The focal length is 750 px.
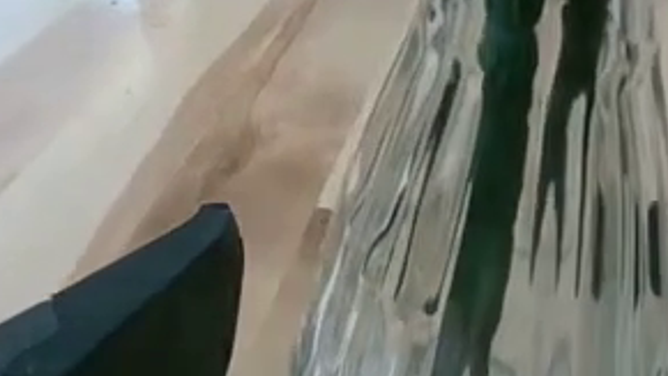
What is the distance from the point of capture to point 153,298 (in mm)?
79

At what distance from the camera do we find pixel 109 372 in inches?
2.81

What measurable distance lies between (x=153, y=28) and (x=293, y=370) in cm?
16.8

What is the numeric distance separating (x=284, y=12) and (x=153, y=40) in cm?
5.3

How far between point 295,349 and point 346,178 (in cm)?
6.1

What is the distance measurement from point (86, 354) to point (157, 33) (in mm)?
239

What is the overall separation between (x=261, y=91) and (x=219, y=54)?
0.101 feet

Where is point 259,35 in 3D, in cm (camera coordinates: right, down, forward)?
(-2.9, -5.9, 28.8)

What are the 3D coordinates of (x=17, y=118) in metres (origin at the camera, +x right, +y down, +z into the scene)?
(-0.102, -0.023, 0.248)

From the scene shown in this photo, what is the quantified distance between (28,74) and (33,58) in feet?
0.036

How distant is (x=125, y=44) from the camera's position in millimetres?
283

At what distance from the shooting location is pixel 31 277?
19.6cm

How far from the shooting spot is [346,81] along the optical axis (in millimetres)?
263

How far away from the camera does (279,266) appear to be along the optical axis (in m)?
0.197

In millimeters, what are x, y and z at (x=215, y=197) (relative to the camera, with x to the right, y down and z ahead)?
(-33, 2, 218)

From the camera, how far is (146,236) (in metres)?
0.206

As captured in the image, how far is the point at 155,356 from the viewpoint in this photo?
0.263 ft

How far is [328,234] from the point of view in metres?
0.205
